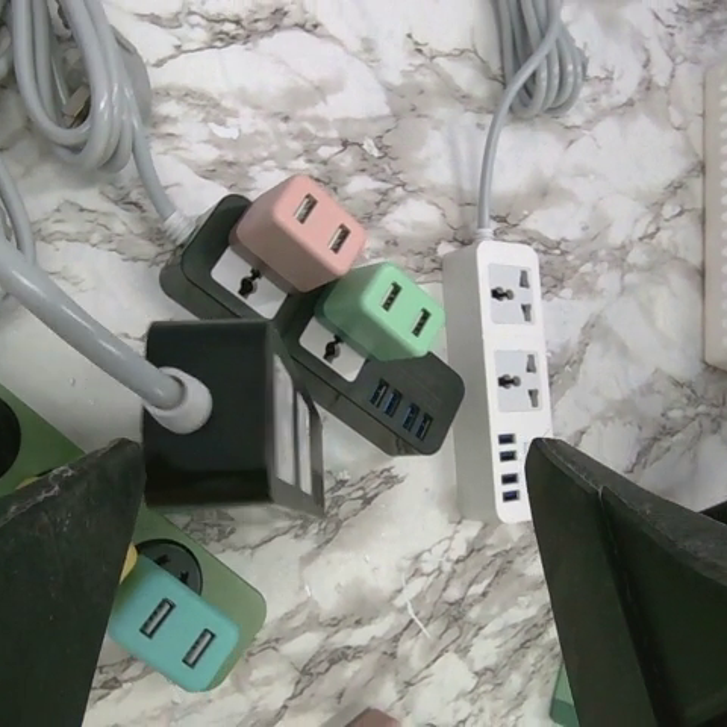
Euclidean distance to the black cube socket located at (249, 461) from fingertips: 2 centimeters
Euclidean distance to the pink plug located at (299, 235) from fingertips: 13 centimeters
